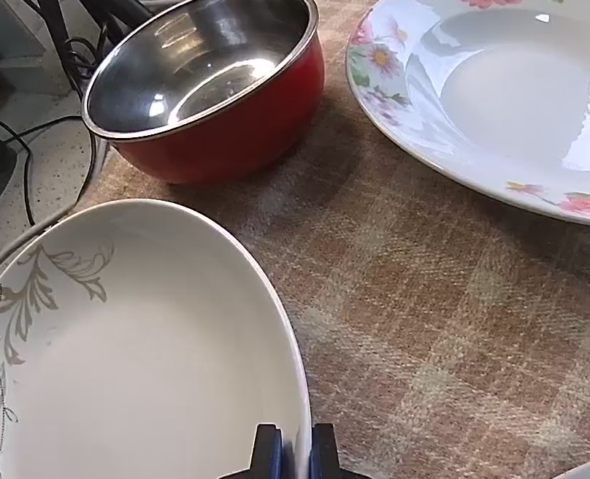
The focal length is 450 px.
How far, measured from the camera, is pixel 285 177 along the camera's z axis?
0.20m

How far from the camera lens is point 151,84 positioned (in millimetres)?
219

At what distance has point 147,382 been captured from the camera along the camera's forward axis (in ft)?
0.51

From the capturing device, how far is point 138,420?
5.93 inches

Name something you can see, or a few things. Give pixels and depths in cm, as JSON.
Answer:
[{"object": "red bowl", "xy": [218, 77], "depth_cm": 22.5}, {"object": "grey-vine plate", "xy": [145, 383], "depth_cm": 15.7}]

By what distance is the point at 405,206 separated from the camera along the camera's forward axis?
0.579 feet

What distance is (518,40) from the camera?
0.20 meters

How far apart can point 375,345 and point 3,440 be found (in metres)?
0.17

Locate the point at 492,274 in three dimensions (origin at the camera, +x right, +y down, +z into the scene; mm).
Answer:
(71, 11, 152)

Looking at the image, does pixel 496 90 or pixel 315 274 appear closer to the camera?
pixel 315 274

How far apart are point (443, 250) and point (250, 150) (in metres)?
0.08

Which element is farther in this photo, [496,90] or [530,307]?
[496,90]

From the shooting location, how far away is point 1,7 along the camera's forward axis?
12.84 inches

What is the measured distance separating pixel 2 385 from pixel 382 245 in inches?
7.08

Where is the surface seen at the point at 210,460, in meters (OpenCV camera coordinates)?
(-0.028, 0.072, 0.134)

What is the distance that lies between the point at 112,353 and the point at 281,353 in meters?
0.08

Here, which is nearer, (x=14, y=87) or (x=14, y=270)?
(x=14, y=270)

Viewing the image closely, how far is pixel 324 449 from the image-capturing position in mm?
98
